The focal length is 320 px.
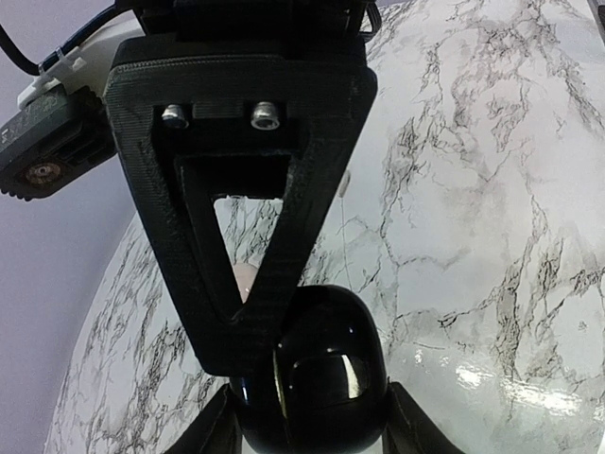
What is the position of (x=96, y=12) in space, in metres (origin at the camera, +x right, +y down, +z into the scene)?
(-0.414, -0.432, 0.425)

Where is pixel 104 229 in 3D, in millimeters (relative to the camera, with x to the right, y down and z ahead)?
(-404, -8, 544)

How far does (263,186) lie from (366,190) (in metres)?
0.184

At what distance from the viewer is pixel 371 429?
7.5cm

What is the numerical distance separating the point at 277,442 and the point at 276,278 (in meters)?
0.045

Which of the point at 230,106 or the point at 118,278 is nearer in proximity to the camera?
the point at 230,106

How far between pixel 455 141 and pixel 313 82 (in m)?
0.238

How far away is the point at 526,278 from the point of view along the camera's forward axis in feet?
0.585

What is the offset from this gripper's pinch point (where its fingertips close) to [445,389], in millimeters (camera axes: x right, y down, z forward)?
(88, 47, 83)

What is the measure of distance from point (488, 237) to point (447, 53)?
0.807 ft

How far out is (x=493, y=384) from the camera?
16.1cm

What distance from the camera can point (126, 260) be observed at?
494 mm

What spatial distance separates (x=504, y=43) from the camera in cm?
27.5

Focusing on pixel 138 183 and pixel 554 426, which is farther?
pixel 554 426

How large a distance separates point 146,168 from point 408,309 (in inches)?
7.80

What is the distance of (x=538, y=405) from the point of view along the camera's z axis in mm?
139

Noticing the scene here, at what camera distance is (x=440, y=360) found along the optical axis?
187mm

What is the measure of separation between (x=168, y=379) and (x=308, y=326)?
1.018ft

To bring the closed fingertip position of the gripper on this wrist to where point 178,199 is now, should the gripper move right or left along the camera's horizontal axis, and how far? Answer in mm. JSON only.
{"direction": "left", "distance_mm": 31}

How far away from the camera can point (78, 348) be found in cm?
47.0

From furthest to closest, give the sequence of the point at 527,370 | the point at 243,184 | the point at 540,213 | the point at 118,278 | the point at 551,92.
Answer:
the point at 118,278, the point at 551,92, the point at 540,213, the point at 527,370, the point at 243,184

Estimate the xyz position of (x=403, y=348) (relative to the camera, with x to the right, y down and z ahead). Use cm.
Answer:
(6.6, 8.0, 20.5)

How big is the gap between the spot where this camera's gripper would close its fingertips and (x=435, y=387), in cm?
12.9

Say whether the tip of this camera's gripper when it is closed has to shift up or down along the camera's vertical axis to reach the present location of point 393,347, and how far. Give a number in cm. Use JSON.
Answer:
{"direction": "down", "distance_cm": 2.7}

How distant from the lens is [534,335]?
16.0 centimetres

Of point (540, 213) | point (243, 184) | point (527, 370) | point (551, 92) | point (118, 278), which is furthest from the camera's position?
point (118, 278)

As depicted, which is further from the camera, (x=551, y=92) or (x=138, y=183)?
(x=551, y=92)
